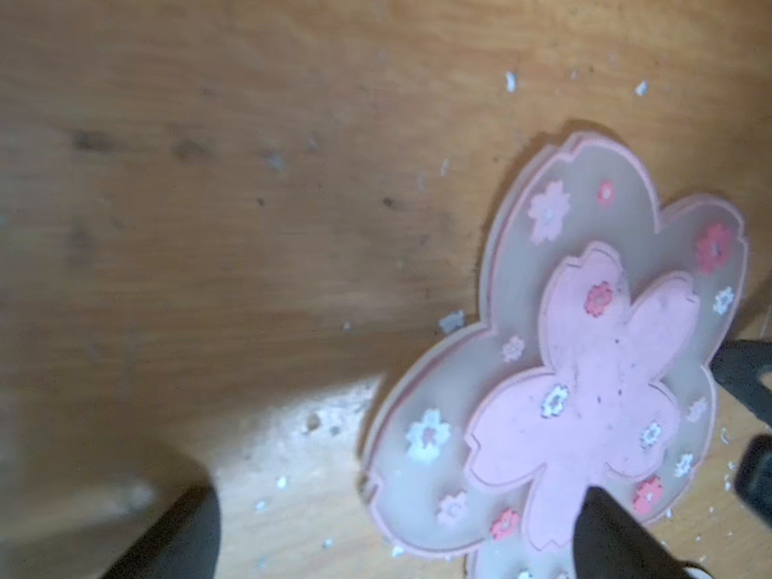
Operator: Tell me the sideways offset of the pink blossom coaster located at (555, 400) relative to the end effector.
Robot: That's 54 mm to the right.
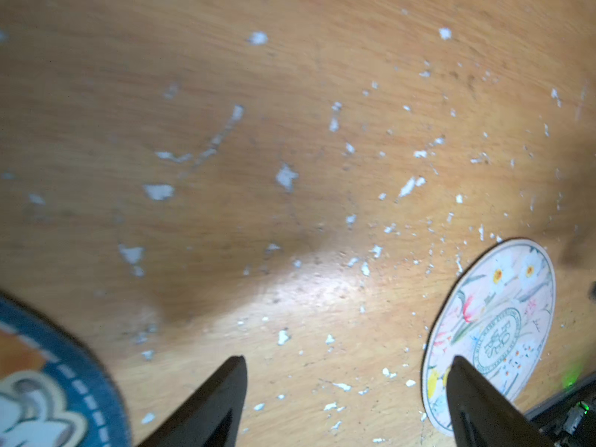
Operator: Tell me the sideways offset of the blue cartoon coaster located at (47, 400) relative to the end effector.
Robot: That's 108 mm to the left.
